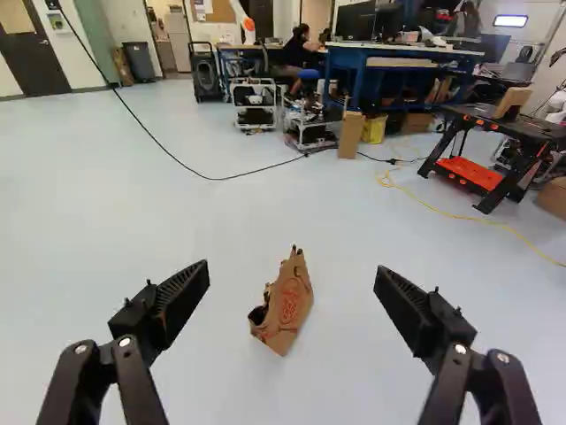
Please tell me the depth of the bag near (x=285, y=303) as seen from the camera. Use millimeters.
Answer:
Approximately 818 millimeters.
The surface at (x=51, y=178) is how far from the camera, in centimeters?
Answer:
Approximately 192.2 centimeters.
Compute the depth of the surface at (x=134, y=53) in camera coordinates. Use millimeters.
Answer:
Approximately 5105 millimeters.
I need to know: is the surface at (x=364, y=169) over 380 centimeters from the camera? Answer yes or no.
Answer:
No.
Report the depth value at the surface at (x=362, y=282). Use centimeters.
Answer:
Approximately 113.5 centimeters.
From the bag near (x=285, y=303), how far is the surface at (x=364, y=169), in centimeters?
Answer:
Approximately 172.8 centimeters.
